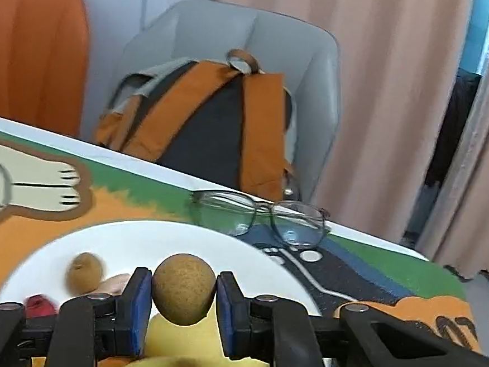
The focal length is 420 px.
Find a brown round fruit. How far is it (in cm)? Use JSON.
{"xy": [182, 288], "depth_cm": 13.9}
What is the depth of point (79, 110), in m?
0.967
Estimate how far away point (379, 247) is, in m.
0.379
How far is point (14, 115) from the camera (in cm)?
101.8
